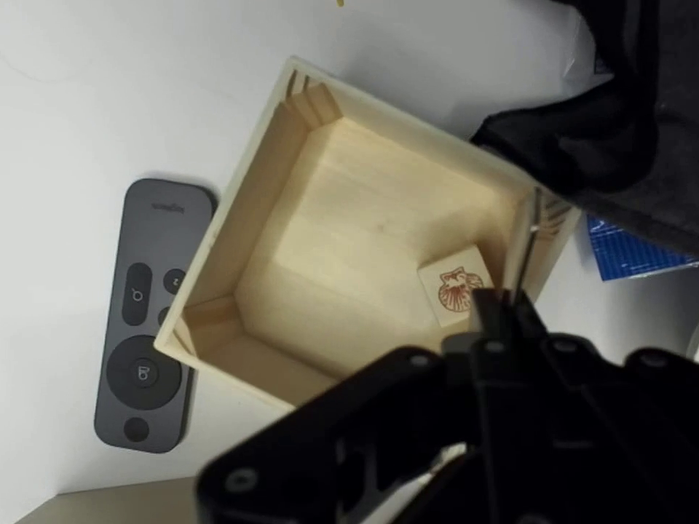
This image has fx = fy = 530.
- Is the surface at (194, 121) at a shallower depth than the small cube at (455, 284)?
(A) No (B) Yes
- (A)
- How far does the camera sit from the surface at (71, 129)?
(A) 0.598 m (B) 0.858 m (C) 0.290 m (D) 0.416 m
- (C)
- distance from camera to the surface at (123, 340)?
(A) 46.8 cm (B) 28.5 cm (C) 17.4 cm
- (B)
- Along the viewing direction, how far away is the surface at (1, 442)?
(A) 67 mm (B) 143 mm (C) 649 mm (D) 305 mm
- (D)
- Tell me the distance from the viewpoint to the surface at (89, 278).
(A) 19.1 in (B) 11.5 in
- (B)
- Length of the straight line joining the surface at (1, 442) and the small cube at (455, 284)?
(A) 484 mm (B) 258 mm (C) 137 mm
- (B)
